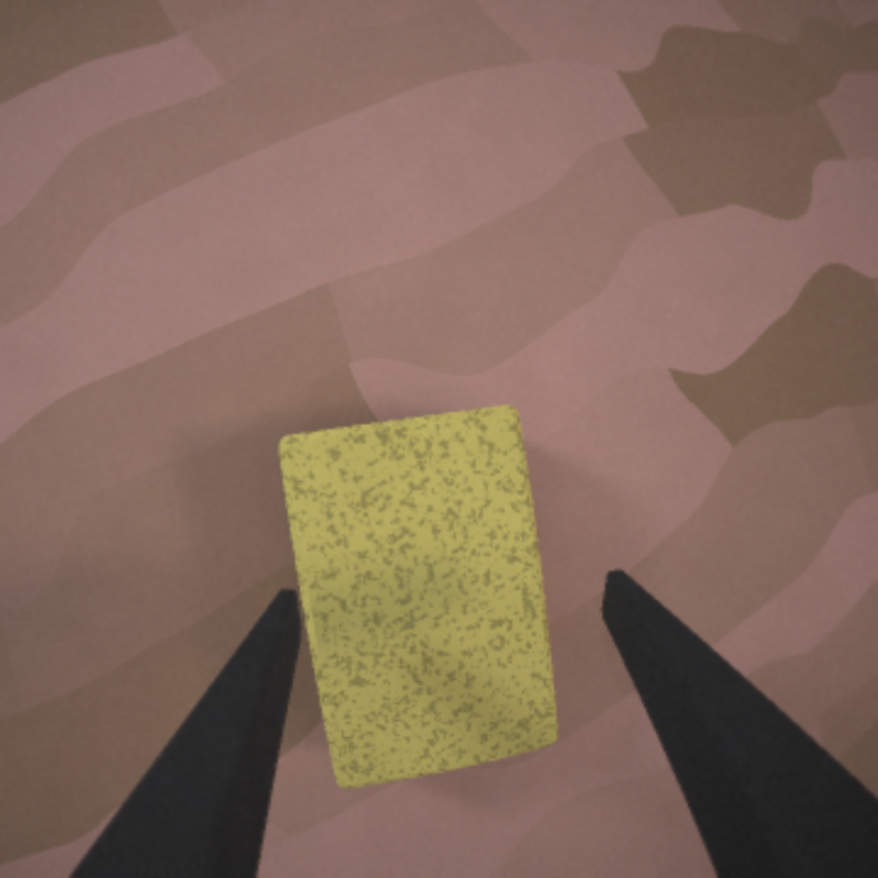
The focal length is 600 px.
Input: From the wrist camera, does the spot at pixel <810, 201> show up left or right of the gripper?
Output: Right
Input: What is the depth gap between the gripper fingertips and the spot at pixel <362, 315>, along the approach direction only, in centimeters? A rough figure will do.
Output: About 7 centimeters
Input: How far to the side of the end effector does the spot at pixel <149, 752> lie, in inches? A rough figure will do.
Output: Left 3 inches
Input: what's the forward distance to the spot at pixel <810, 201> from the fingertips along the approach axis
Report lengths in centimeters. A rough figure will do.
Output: About 12 centimeters
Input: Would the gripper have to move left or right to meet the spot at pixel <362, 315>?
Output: Left
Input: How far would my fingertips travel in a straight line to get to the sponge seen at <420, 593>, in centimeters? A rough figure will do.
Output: About 2 centimeters
